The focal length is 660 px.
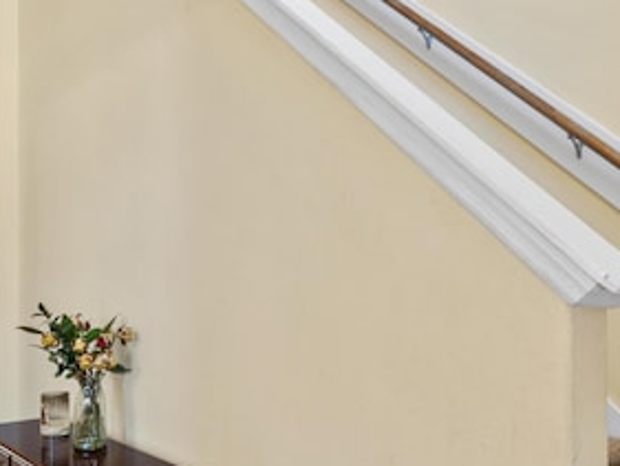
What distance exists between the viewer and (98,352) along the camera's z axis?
2.07 metres

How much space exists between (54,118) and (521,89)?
190 cm

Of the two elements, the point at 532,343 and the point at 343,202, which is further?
the point at 343,202

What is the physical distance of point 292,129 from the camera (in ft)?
5.09

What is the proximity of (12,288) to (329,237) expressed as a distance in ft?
7.54

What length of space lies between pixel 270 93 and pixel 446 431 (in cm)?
91

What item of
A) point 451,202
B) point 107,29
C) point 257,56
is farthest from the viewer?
point 107,29

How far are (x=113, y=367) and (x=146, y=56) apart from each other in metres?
0.99

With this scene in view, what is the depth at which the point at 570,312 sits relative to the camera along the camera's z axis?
3.16 ft

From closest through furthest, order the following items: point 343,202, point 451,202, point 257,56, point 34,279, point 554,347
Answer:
point 554,347 < point 451,202 < point 343,202 < point 257,56 < point 34,279

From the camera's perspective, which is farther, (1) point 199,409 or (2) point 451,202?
(1) point 199,409

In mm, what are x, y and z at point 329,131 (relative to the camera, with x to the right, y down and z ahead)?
(45, -212, 1441)

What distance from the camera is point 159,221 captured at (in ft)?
6.73

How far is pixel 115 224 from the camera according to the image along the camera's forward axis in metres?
2.32

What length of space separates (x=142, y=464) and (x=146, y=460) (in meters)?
0.05

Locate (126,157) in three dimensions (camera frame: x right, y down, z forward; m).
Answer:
(-0.61, -0.24, 2.27)

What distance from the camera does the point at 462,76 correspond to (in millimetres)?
2576

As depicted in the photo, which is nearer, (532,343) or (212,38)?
(532,343)

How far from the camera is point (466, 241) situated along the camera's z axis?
1.12 metres

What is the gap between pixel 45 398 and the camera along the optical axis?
2.21 metres

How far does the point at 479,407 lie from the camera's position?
108 cm

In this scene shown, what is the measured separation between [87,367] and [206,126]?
833 mm

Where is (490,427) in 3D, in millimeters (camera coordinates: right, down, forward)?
(300, 323, 1062)
